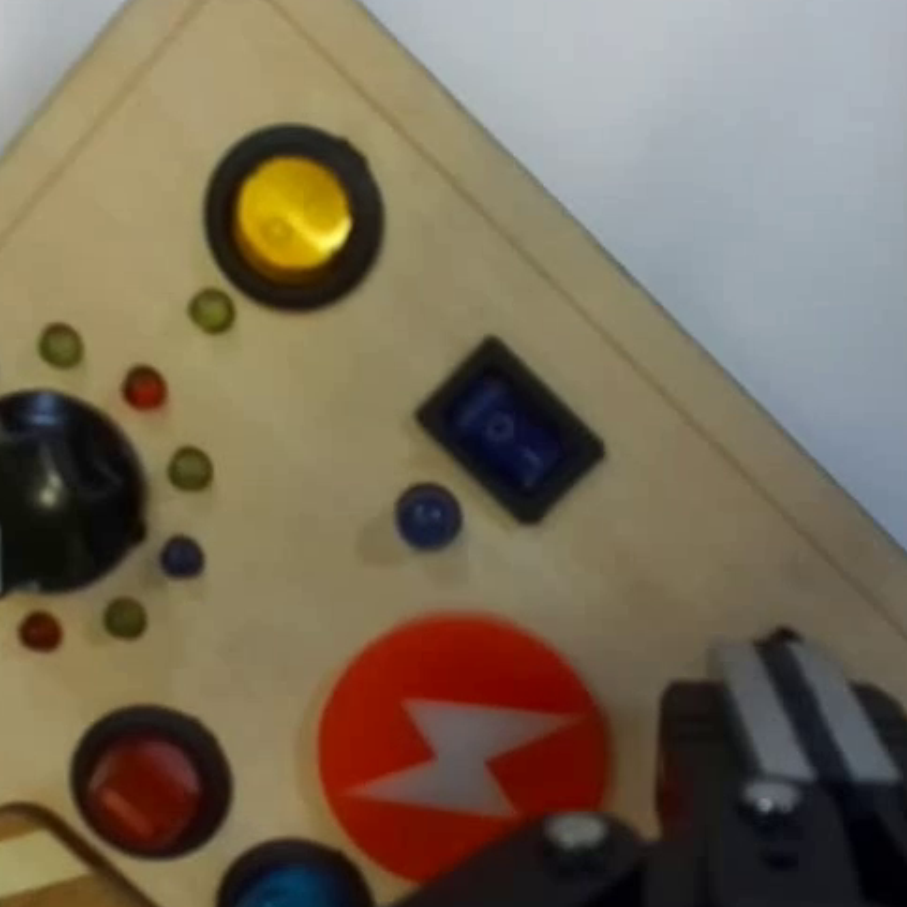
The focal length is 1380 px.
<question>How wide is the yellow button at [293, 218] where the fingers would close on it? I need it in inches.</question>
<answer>0.6</answer>
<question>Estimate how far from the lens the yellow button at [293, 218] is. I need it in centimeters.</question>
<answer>17.0</answer>
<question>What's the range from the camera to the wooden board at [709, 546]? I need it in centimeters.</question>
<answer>17.7</answer>
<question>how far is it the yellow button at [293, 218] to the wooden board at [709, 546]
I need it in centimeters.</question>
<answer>6.7</answer>
